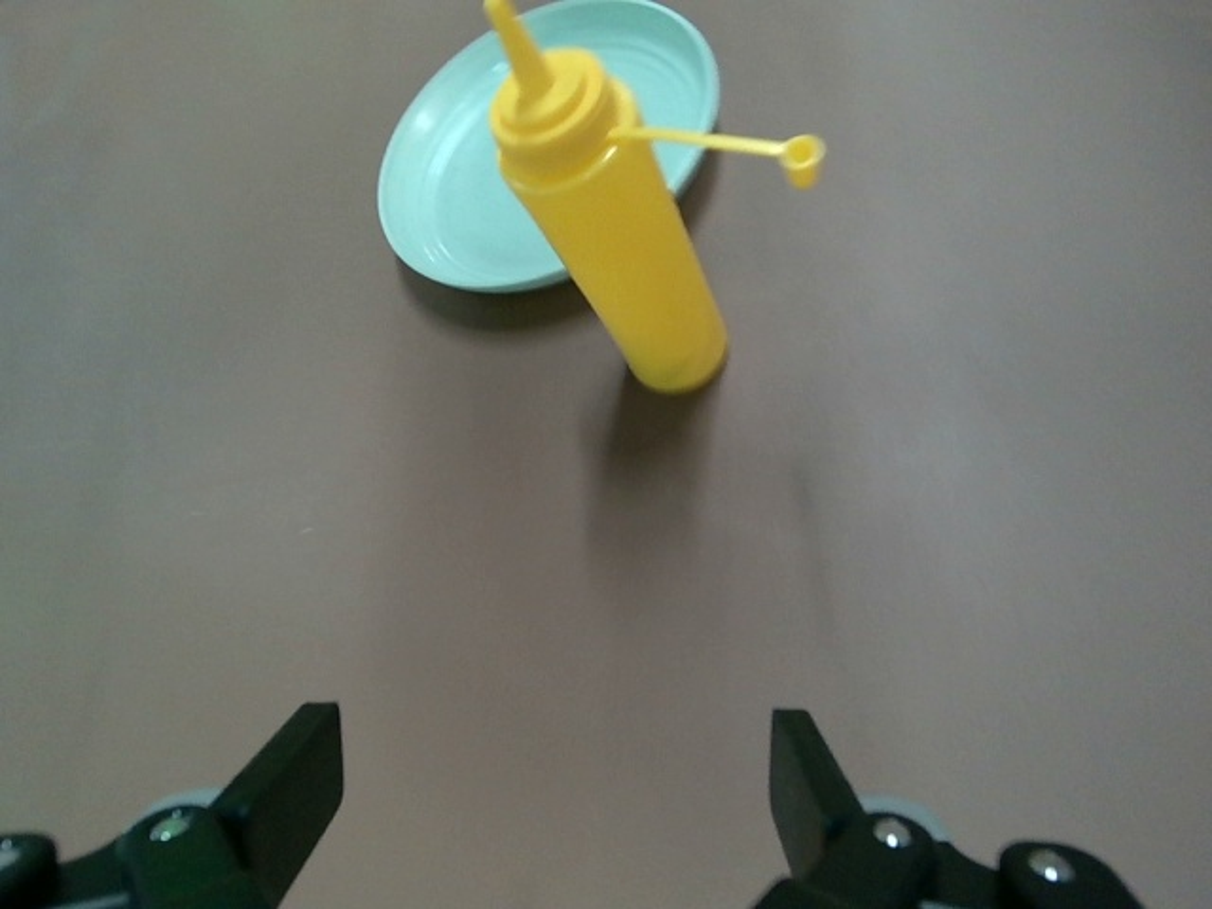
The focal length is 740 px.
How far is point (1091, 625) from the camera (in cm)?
24.4
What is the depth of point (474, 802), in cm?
29.4
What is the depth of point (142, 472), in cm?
43.7
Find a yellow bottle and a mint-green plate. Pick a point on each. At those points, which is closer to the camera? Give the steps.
Yellow bottle: at (591, 184), depth ≈ 21.3 cm
Mint-green plate: at (451, 218), depth ≈ 41.5 cm
Compare the depths: 21.3 < 41.5
Closer: yellow bottle
